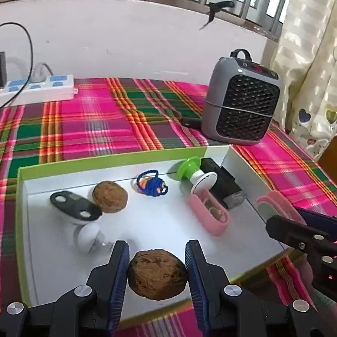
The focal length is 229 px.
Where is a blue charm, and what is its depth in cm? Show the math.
Pixel: (151, 184)
Opposite edges: (139, 192), (161, 179)
Apparent size = sqrt((161 - 139)^2 + (192 - 179)^2) = 26 px
Real size ≈ 2.6 cm
Distance = focal length * real size / apparent size = 229 * 2.6 / 26 = 22.9 cm
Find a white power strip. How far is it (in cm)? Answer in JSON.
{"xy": [50, 92], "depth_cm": 33.7}
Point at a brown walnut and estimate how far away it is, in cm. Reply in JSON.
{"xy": [157, 277], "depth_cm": 10.0}
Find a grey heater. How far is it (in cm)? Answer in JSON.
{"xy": [240, 101], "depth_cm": 29.0}
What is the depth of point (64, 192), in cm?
19.3
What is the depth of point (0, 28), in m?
0.321
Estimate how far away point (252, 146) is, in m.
0.360
